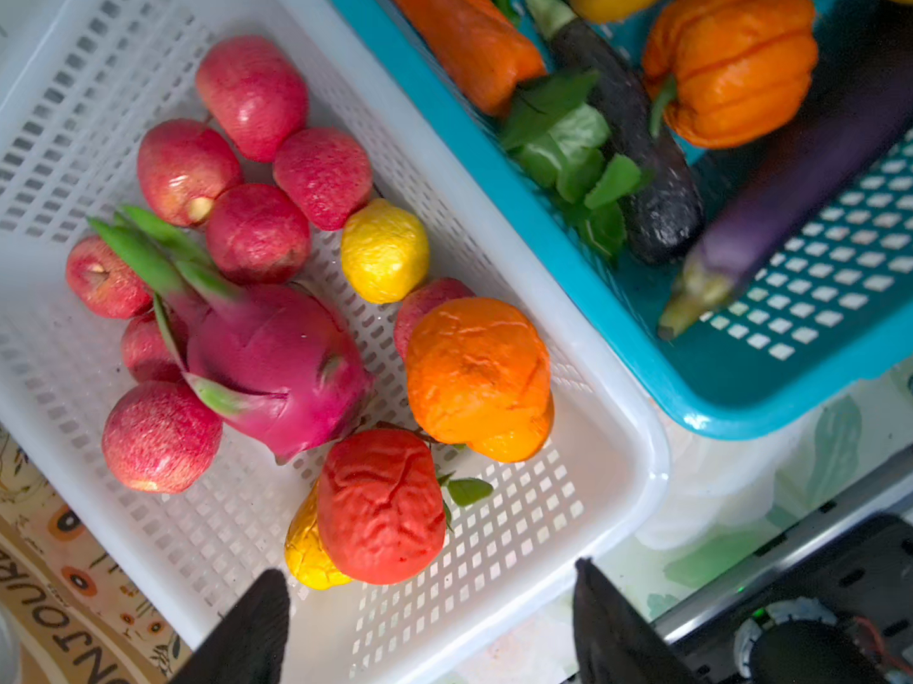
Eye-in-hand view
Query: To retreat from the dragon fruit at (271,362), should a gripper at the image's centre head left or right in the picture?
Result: right
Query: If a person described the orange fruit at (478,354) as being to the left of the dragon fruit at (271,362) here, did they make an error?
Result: yes
